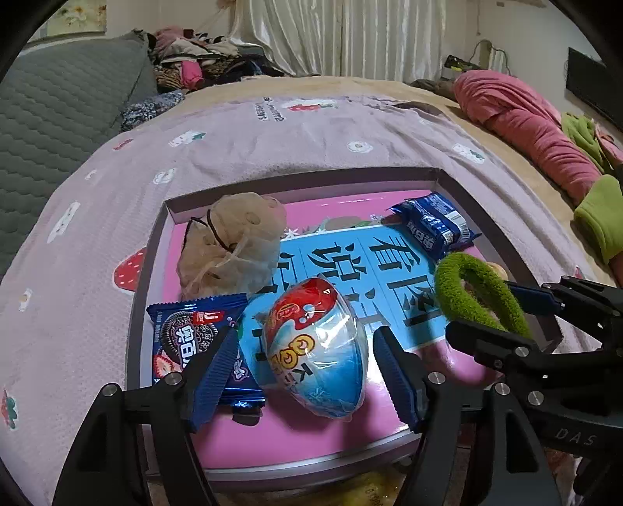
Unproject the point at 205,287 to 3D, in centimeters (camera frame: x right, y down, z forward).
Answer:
(-6.7, 1.4, 14.8)

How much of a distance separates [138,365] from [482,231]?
30.8 centimetres

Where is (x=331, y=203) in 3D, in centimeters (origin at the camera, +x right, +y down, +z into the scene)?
(2.3, -6.2, 22.9)

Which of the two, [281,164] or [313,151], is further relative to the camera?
[313,151]

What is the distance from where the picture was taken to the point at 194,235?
0.15 meters

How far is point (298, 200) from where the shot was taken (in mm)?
230

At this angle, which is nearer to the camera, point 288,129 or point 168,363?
point 168,363

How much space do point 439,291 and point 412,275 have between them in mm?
47

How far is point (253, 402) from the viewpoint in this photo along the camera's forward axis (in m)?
0.11

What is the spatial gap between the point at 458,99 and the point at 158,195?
964 mm

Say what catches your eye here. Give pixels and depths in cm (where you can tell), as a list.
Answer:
- beige mesh pouch (233, 249)
- shallow tray (151, 250): 16.5 cm
- blue cookie packet (191, 338): 12.1 cm
- plastic-wrapped toy egg (315, 346): 9.4 cm
- lilac blanket (311, 140): 31.4 cm

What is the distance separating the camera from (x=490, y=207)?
232 millimetres

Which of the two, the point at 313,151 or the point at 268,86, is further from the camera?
the point at 268,86

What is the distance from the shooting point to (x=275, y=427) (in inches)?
4.47

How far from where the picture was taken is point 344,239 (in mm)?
200

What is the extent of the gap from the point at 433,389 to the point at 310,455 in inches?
3.31

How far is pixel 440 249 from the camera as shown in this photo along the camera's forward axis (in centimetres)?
17.6

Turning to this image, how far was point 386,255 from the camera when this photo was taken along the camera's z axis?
0.622ft
